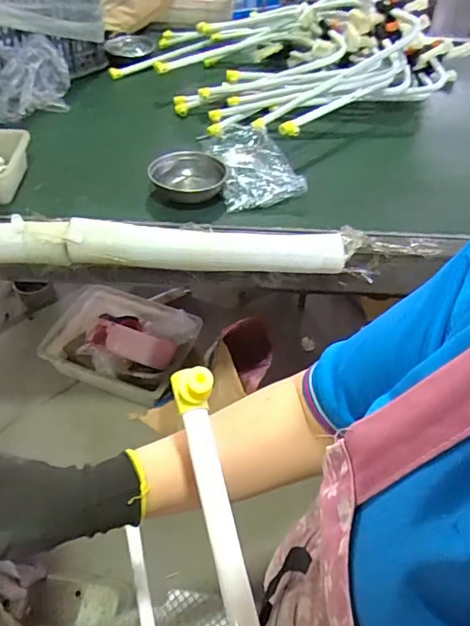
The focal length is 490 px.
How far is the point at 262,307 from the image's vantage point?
1.871m

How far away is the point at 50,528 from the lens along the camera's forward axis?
1.027ft

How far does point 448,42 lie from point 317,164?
68.0cm

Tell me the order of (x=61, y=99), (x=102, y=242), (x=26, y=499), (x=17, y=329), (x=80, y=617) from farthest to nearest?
(x=17, y=329), (x=61, y=99), (x=80, y=617), (x=102, y=242), (x=26, y=499)

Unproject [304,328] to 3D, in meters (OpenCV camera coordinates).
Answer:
(0.260, 0.058, 1.813)

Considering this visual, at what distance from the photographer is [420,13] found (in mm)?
1338

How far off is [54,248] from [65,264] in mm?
43

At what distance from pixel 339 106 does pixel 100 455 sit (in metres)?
1.249

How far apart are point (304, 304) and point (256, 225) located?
841 mm

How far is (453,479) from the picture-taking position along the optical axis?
0.653 feet

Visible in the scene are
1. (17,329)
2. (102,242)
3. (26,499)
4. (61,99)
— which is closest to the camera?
(26,499)

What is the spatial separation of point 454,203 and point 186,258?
742 mm

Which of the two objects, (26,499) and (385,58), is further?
(385,58)

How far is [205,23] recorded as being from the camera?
1.657 metres

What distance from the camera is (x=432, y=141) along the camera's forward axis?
1228 mm

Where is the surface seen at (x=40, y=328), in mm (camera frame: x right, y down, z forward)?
(-812, 63, 2039)

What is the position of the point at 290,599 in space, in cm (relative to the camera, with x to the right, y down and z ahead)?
(5.1, 26.2, 44.5)

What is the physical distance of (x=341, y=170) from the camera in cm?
115.4

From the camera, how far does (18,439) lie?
152.4cm

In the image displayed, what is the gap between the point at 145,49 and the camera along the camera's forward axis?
1527mm

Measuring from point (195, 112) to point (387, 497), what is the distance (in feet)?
4.117

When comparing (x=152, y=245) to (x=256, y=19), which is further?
(x=256, y=19)
